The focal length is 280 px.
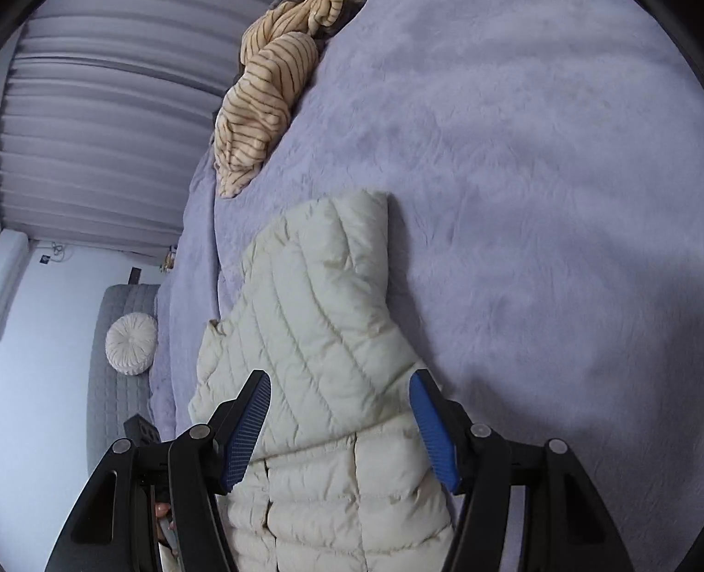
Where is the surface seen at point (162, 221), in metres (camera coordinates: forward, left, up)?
(1.849, 1.470, 0.531)

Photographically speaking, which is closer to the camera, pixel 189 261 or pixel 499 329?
pixel 499 329

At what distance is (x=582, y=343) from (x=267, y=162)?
1.783 feet

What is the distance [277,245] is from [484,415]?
237 mm

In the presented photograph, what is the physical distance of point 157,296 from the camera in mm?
1579

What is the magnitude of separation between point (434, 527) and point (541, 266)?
0.478ft

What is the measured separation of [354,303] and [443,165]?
109mm

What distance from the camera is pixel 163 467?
57mm

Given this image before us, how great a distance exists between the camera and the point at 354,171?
0.812 feet

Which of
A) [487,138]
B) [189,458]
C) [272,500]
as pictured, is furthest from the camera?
[272,500]

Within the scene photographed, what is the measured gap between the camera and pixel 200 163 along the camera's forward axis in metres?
1.212

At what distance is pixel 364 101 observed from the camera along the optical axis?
0.818ft

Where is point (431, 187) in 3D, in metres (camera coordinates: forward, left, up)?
(0.177, -0.053, 0.066)

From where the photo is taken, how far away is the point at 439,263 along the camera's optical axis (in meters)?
0.168

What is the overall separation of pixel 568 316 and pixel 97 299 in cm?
254.4

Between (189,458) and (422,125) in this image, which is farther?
(422,125)

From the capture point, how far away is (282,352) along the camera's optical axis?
0.219 metres

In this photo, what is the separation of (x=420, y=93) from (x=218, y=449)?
0.258m

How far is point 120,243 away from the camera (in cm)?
184.8

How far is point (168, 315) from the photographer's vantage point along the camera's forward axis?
1.243m

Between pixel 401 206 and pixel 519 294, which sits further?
pixel 401 206

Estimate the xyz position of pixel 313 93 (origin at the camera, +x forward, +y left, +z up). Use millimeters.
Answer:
(384, 58, 313)

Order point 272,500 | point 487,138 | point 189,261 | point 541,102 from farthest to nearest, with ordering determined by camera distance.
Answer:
point 189,261 → point 272,500 → point 487,138 → point 541,102
